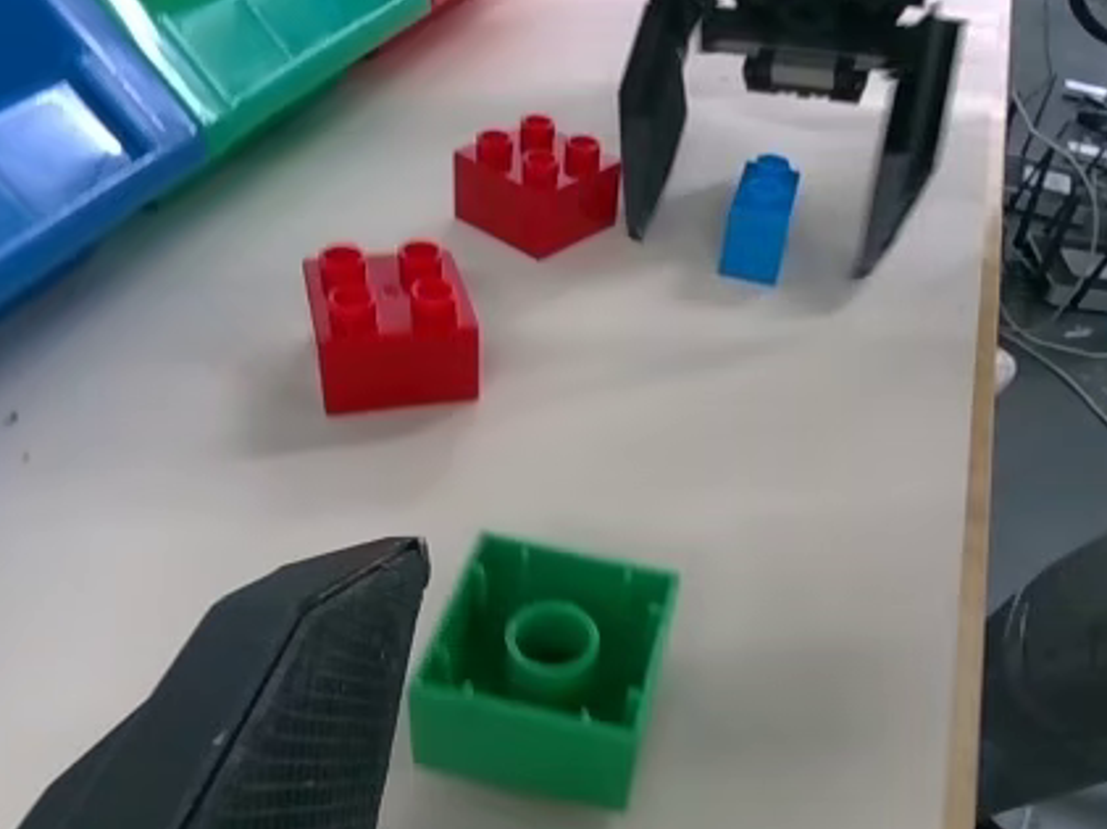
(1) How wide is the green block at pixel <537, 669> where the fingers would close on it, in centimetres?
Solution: About 3.2cm across.
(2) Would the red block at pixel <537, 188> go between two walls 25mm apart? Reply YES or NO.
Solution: NO
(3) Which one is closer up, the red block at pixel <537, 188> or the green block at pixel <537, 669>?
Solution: The green block is nearer.
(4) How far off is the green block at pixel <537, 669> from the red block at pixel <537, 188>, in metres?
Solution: Roughly 0.155m in a straight line.
